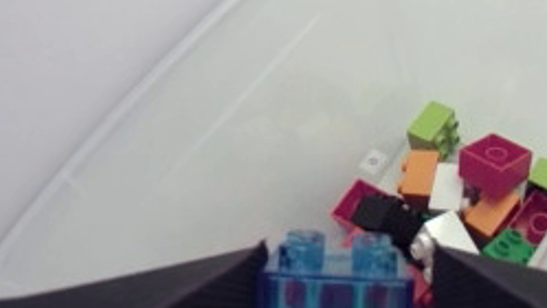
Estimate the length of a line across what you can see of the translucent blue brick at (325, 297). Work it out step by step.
Physical size ≈ 3.0 cm
Edges: (265, 294), (414, 303)
Apparent size = √((414 − 265)² + (303 − 294)²) = 149 px
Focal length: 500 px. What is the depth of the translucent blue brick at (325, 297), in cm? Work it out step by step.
Distance = focal length × physical size / apparent size = 500 × 3.0 / 149 = 10.1 cm
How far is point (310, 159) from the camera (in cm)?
29.7
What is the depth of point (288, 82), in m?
0.26
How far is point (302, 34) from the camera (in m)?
0.26
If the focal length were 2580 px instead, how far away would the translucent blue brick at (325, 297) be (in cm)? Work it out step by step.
Distance = focal length × physical size / apparent size = 2580 × 3.0 / 149 = 51.9 cm
